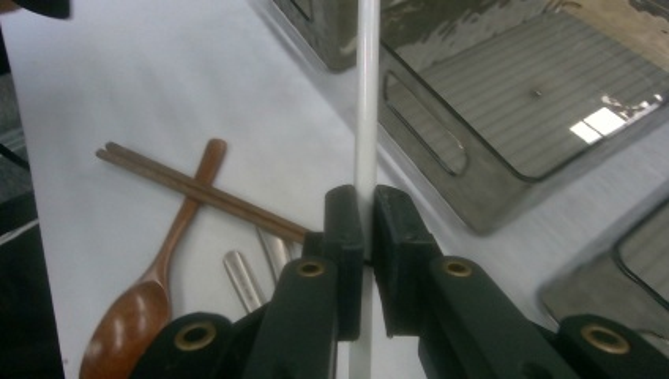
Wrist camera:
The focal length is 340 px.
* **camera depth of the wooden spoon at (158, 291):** 21.3 cm.
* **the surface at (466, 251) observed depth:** 22.7 cm.
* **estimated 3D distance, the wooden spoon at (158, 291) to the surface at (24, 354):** 14.1 cm.
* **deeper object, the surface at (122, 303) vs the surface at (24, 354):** The surface at (24, 354).
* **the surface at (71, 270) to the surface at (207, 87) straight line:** 18.1 cm.
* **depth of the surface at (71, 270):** 23.5 cm.
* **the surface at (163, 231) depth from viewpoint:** 24.5 cm.
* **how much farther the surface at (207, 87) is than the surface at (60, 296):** 8.7 cm.
